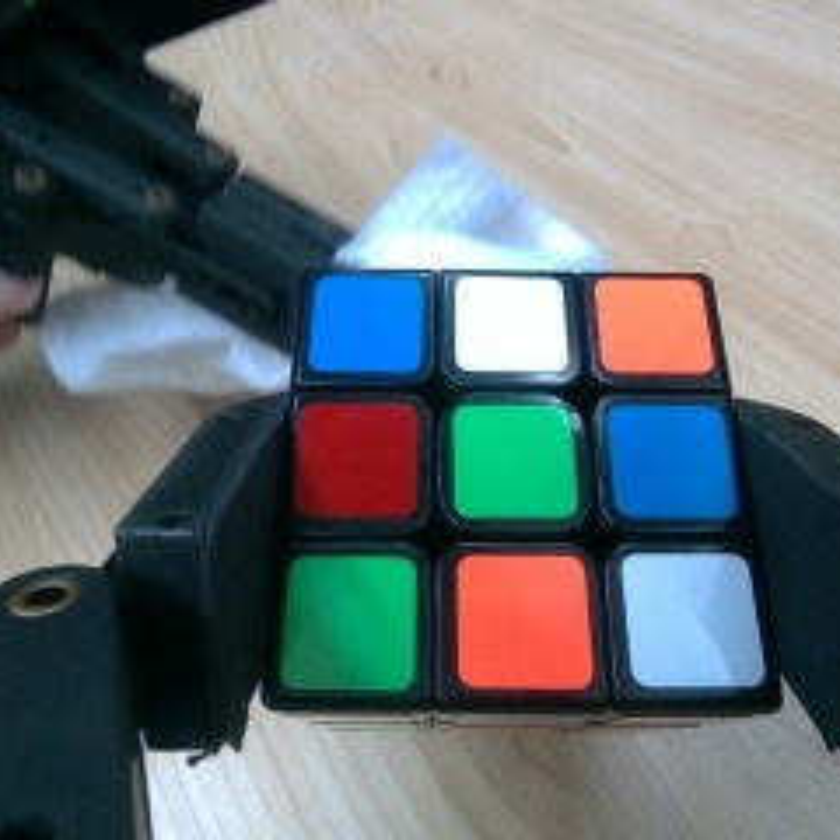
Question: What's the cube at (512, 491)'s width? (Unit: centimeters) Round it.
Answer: 5 cm

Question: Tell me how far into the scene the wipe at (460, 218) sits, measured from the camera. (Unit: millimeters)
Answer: 150 mm

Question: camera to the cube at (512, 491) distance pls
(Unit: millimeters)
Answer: 80 mm

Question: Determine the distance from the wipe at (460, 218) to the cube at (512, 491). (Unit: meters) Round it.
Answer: 0.08 m

